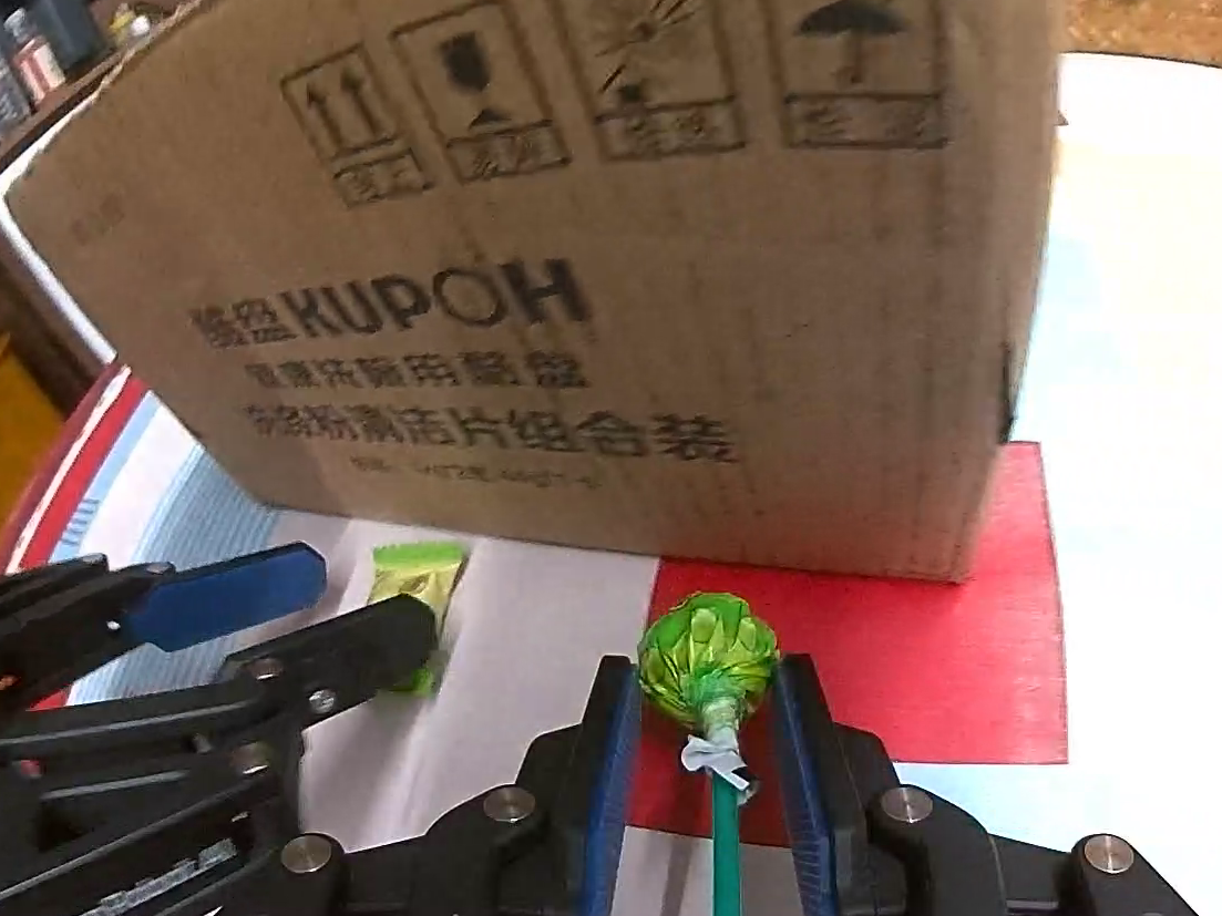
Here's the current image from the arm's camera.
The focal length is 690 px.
### Seen from the camera, in which direction would pushing the green candy located at (709, 656) sideways never bring it nearer to the yellow-green packet located at (420, 570): right or left? Format: JSON
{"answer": "right"}

### Suppose the yellow-green packet located at (420, 570) is pushed on its right side, camera view. Does it slide toward the green candy located at (709, 656)? Format: JSON
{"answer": "no"}

### If the yellow-green packet located at (420, 570) and the green candy located at (709, 656) swapped places, would the yellow-green packet located at (420, 570) end up farther from the camera than it is now? Format: JSON
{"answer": "no"}

